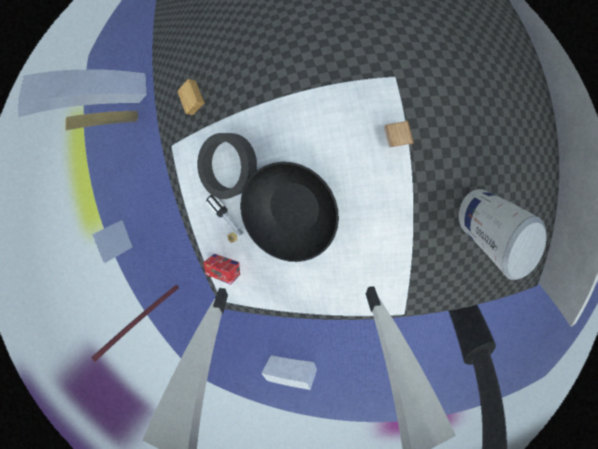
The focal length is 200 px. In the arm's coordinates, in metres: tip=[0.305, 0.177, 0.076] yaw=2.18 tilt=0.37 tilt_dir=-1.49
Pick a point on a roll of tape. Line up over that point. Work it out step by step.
Roll of tape: at (207, 168)
Spot straight below the gripper: (328, 228)
Offset right in the image ~ -0.198 m
Offset up in the image ~ 0.076 m
Image right, in the arm's axes = (cos(yaw), sin(yaw)) = (cos(2.18), sin(2.18)) = (-0.572, 0.820)
Image up, in the arm's axes = (-sin(yaw), cos(yaw)) = (-0.820, -0.572)
Move = offset right * image right + offset up * image up = -0.198 * (-0.572, 0.820) + 0.076 * (-0.820, -0.572) = (0.051, -0.206) m
New position = tip + move = (0.305, 0.177) + (0.051, -0.206) = (0.356, -0.029) m
Length of the move = sqrt(0.051**2 + (-0.206)**2) = 0.212 m
Lined up before the move (within 0.02 m)? 0.212 >= 0.02, so no
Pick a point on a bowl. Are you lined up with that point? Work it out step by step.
Bowl: at (289, 211)
Spot straight below the gripper: (328, 228)
Offset right in the image ~ -0.060 m
Offset up in the image ~ 0.012 m
Image right, in the arm's axes = (cos(yaw), sin(yaw)) = (cos(2.18), sin(2.18)) = (-0.572, 0.820)
Image up, in the arm's axes = (-sin(yaw), cos(yaw)) = (-0.820, -0.572)
Move = offset right * image right + offset up * image up = -0.060 * (-0.572, 0.820) + 0.012 * (-0.820, -0.572) = (0.024, -0.056) m
New position = tip + move = (0.305, 0.177) + (0.024, -0.056) = (0.329, 0.121) m
Length of the move = sqrt(0.024**2 + (-0.056)**2) = 0.061 m
Lined up (within 0.02 m)? 0.061 >= 0.02, so no
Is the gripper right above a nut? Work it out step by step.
Nut: at (232, 238)
Spot straight below the gripper: (328, 228)
Offset right in the image ~ -0.171 m
Offset up in the image ~ -0.050 m
Image right, in the arm's axes = (cos(yaw), sin(yaw)) = (cos(2.18), sin(2.18)) = (-0.572, 0.820)
Image up, in the arm's axes = (-sin(yaw), cos(yaw)) = (-0.820, -0.572)
Move = offset right * image right + offset up * image up = -0.171 * (-0.572, 0.820) + (-0.050) * (-0.820, -0.572) = (0.139, -0.112) m
New position = tip + move = (0.305, 0.177) + (0.139, -0.112) = (0.444, 0.065) m
Length of the move = sqrt(0.139**2 + (-0.112)**2) = 0.179 m
Lined up (within 0.02 m)? 0.179 >= 0.02, so no
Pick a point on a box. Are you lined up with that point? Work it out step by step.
Box: at (222, 268)
Spot straight below the gripper: (328, 228)
Offset right in the image ~ -0.178 m
Offset up in the image ~ -0.096 m
Image right, in the arm's axes = (cos(yaw), sin(yaw)) = (cos(2.18), sin(2.18)) = (-0.572, 0.820)
Image up, in the arm's axes = (-sin(yaw), cos(yaw)) = (-0.820, -0.572)
Move = offset right * image right + offset up * image up = -0.178 * (-0.572, 0.820) + (-0.096) * (-0.820, -0.572) = (0.181, -0.091) m
New position = tip + move = (0.305, 0.177) + (0.181, -0.091) = (0.486, 0.086) m
Length of the move = sqrt(0.181**2 + (-0.091)**2) = 0.203 m
Lined up (within 0.02 m)? 0.203 >= 0.02, so no
